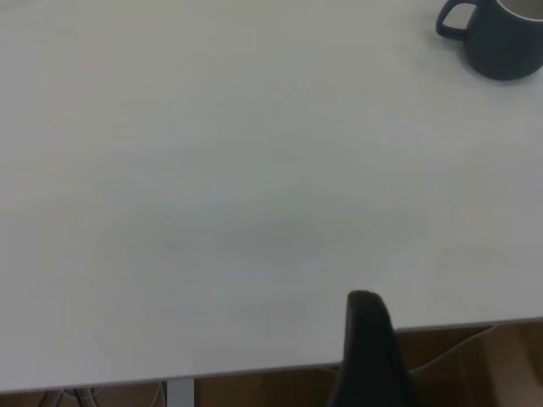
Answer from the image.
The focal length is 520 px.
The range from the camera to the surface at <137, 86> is 57.5 cm.
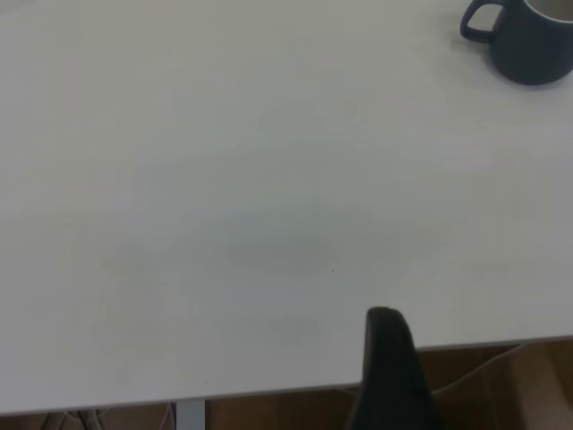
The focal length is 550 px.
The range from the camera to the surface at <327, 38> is 60.2 cm.
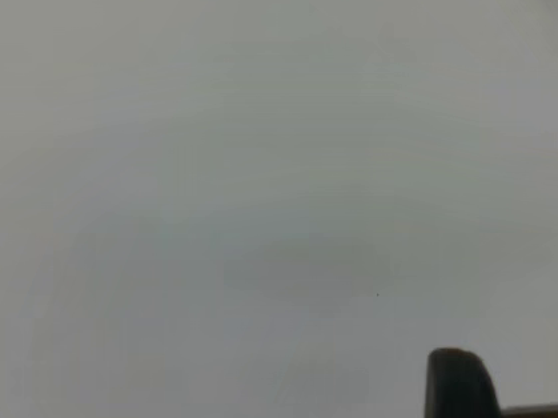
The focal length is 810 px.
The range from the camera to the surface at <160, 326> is 48.5 cm.
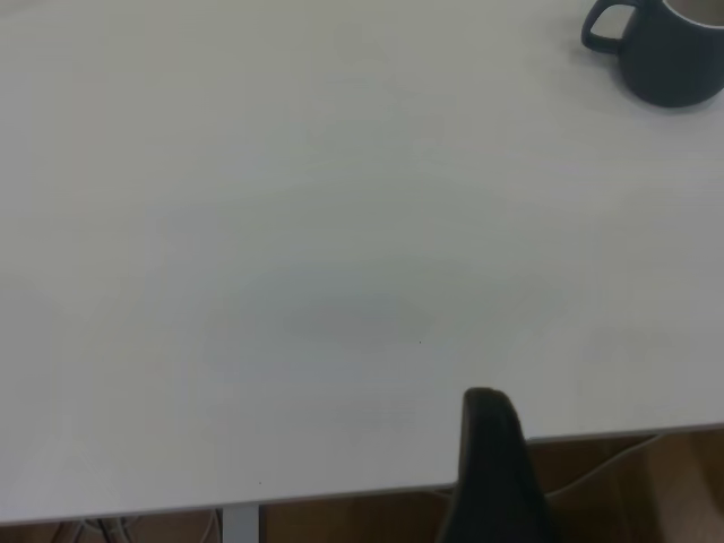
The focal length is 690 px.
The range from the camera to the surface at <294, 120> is 57.2 cm.
